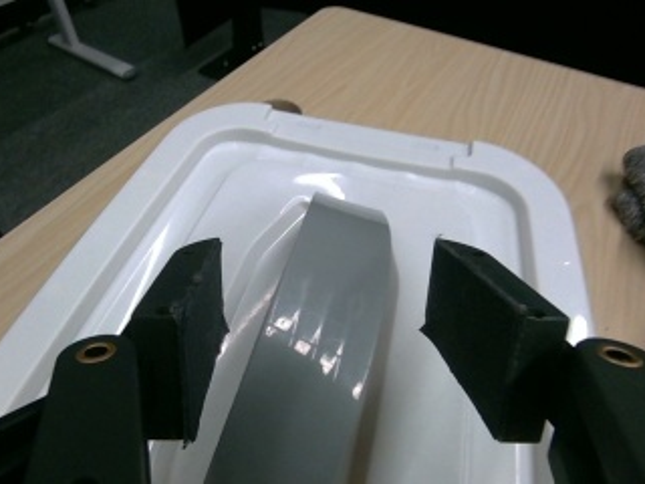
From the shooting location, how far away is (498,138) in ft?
1.374

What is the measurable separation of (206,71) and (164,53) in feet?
0.890

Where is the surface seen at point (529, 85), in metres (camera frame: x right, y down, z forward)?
(0.217, -0.165, 0.478)

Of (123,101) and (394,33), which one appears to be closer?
(394,33)

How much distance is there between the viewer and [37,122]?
1.482 m

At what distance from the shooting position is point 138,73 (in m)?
1.696

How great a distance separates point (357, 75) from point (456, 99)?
0.349 ft

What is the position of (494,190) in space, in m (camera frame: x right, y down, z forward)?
(0.070, -0.021, 0.184)

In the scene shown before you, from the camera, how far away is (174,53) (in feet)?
5.912

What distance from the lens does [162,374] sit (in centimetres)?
6.8

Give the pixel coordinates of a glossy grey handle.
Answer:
(319, 333)

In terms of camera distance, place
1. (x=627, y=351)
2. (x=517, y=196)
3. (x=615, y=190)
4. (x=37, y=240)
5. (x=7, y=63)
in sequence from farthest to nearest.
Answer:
(x=7, y=63)
(x=615, y=190)
(x=37, y=240)
(x=517, y=196)
(x=627, y=351)

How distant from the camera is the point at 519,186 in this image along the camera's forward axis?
6.97 inches

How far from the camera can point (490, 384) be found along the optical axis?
8.0 cm

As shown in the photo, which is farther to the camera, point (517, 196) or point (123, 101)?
point (123, 101)

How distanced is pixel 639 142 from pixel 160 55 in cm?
181.8

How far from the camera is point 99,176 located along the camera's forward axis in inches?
14.21

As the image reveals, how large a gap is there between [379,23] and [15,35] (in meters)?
2.081
